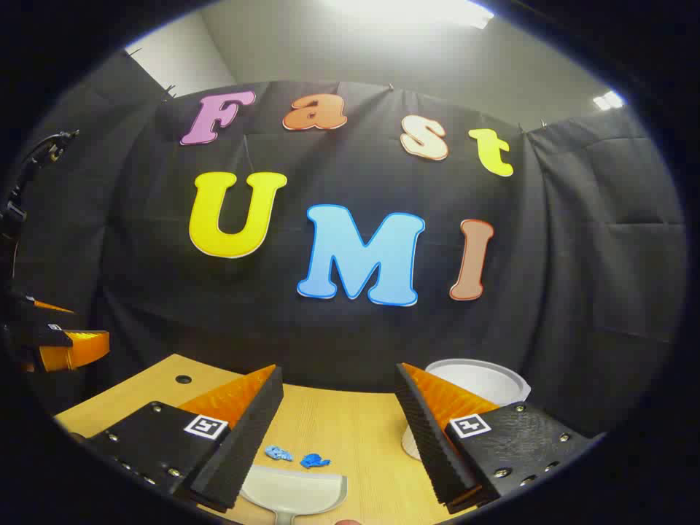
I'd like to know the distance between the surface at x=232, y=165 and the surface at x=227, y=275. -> Straight line: 39.2 cm.
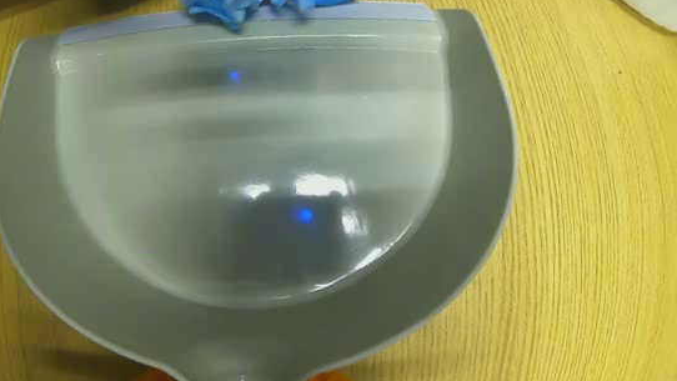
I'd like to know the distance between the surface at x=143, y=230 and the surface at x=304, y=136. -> Straight line: 7.4 cm.
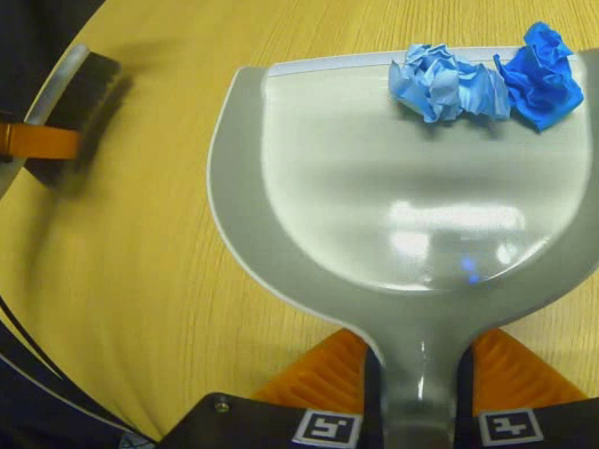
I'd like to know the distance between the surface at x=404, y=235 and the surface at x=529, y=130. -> Straight line: 7.4 cm.
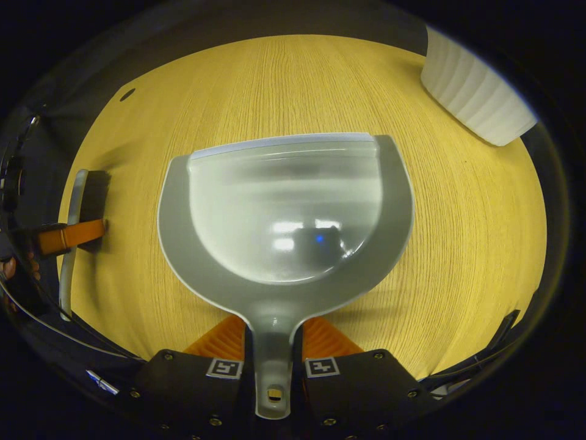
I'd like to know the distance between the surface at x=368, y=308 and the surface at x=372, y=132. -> Straight line: 18.4 cm.
